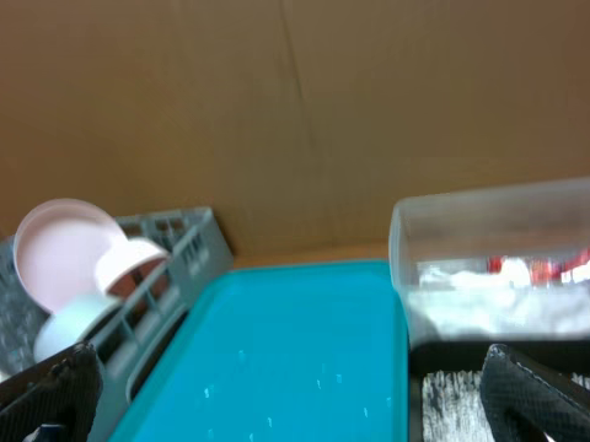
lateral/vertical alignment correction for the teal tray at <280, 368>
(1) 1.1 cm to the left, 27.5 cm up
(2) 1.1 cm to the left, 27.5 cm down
2
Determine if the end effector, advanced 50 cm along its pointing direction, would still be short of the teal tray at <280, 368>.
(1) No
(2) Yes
1
